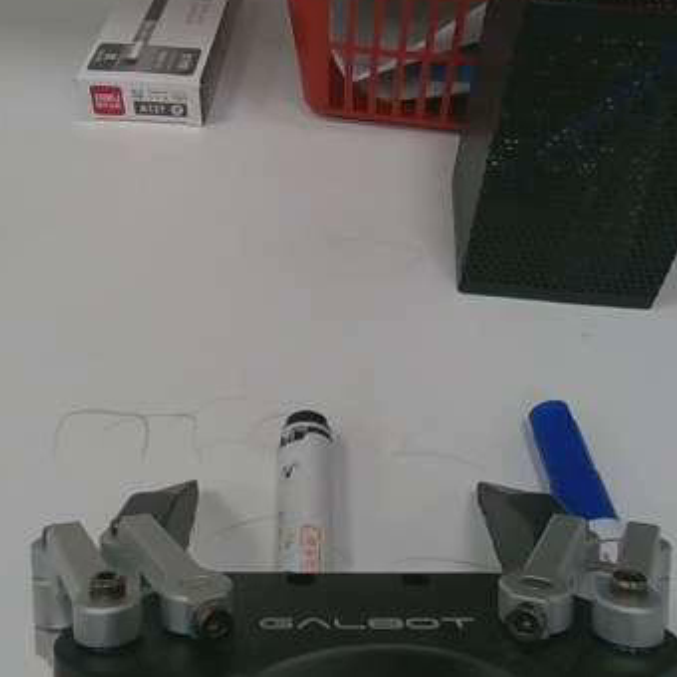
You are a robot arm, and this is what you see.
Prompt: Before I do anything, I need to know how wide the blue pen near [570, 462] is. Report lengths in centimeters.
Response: 1.5 centimeters.

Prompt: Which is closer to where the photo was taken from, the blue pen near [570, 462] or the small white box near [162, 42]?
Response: The blue pen.

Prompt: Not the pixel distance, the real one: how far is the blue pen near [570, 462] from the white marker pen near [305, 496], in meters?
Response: 0.077 meters.

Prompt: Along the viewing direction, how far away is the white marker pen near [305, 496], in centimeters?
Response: 21.3 centimeters.

